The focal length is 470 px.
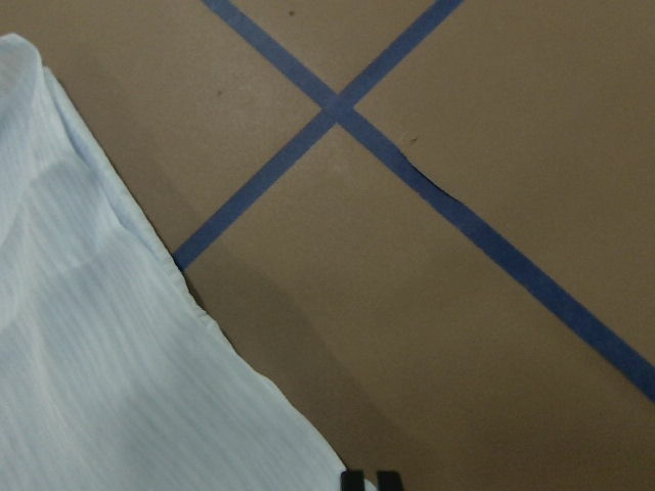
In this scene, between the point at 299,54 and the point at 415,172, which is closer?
the point at 415,172

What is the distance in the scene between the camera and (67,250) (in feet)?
0.707

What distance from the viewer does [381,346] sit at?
0.190 m

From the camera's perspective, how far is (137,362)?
19.4 cm

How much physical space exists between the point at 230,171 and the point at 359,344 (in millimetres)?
101

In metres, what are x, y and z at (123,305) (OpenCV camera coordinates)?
(-0.087, 0.026, 0.201)

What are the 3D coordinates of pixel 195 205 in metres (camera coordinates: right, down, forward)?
(-0.062, -0.018, 0.223)

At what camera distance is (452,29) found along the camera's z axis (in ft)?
0.723

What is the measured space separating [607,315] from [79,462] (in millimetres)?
216

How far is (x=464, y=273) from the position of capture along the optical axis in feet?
0.625

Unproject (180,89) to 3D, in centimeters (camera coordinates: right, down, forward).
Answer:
(-7.6, -7.9, 24.2)

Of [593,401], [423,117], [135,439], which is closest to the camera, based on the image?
[593,401]

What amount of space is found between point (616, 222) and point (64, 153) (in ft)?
0.800

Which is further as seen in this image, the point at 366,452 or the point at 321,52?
the point at 321,52

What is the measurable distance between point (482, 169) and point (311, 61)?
0.322ft

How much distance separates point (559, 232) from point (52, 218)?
223 mm

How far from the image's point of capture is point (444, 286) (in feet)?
0.626

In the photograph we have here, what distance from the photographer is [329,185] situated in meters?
0.212

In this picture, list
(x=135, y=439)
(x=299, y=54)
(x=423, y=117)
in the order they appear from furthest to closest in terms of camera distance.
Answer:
1. (x=299, y=54)
2. (x=423, y=117)
3. (x=135, y=439)

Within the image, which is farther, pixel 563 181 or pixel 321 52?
pixel 321 52

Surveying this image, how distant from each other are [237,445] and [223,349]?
0.037 m

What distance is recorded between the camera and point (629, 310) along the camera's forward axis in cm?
17.5

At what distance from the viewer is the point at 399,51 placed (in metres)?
0.223
